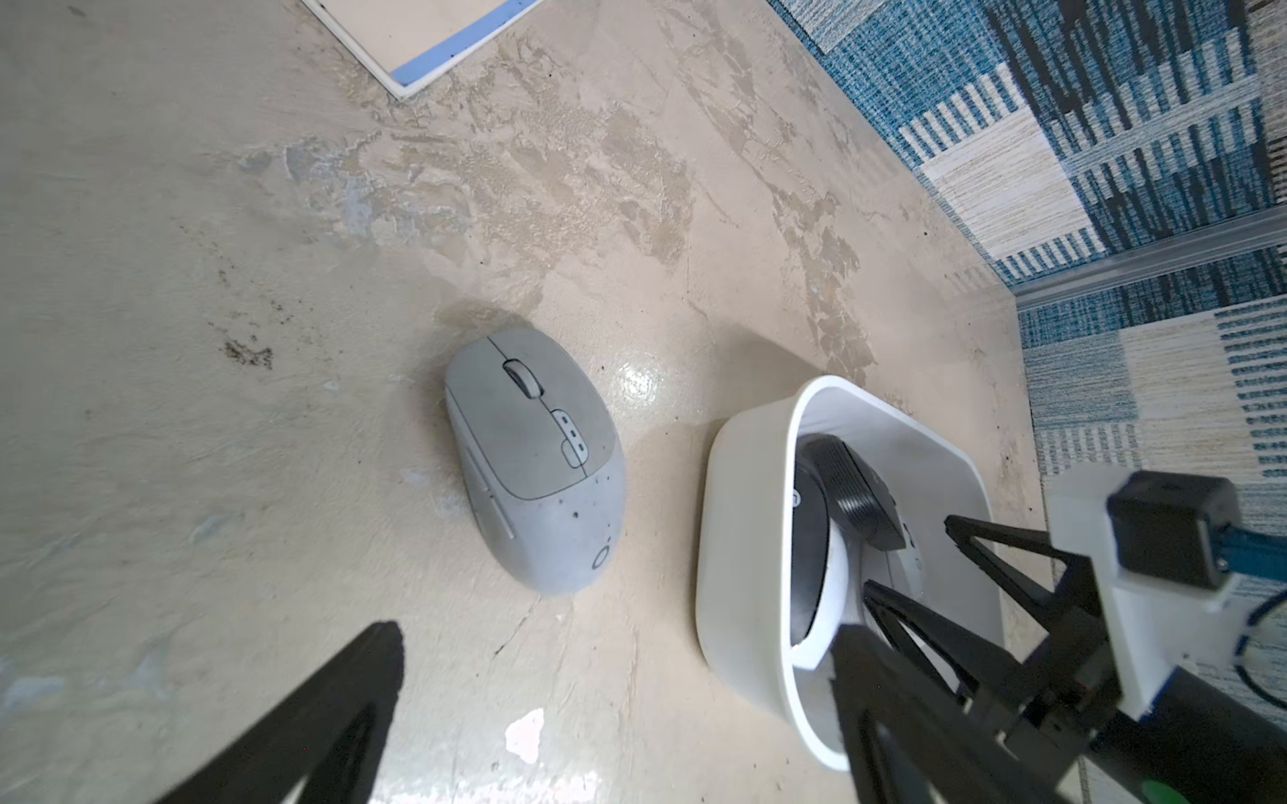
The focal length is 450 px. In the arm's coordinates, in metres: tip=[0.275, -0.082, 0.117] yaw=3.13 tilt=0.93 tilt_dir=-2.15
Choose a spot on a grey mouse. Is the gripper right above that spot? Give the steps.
Grey mouse: at (533, 459)
Going straight down, the gripper lands at: (469, 592)
Offset right in the picture ≈ 0.006 m
Offset up in the picture ≈ 0.044 m
Picture right, in the arm's axes = (cos(yaw), sin(yaw)) = (cos(3.13), sin(3.13)) = (-1.000, 0.012)
Picture up, in the arm's axes = (-sin(yaw), cos(yaw)) = (-0.012, -1.000)
Move = offset right × picture right + offset up × picture up = 0.006 × (-1.000, 0.012) + 0.044 × (-0.012, -1.000) = (-0.007, -0.044) m
New position = tip + move = (0.275, -0.082) + (-0.007, -0.044) = (0.268, -0.126) m
Distance to move = √((-0.007)² + (-0.044)²) = 0.045 m
Lined up (within 0.02 m)? 0.045 ≥ 0.02, so no
